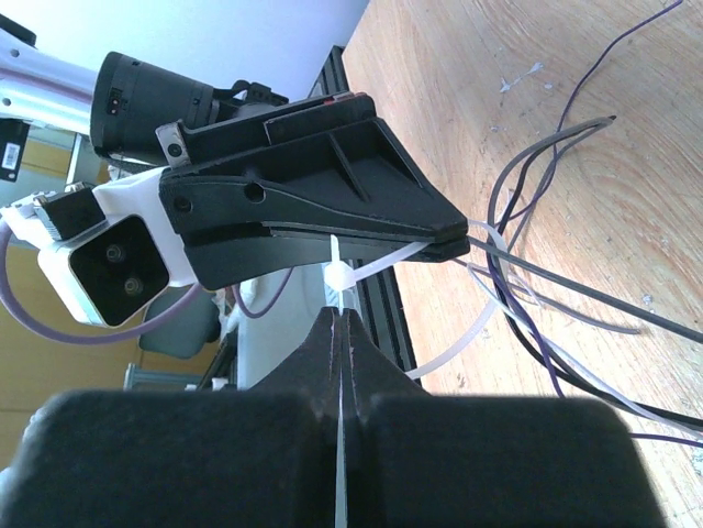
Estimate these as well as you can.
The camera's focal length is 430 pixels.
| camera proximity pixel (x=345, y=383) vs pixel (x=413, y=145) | pixel (x=345, y=383) |
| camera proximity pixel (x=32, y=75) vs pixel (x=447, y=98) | pixel (x=32, y=75) |
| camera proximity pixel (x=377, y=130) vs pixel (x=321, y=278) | pixel (x=377, y=130) |
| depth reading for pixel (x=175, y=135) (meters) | 0.179 |
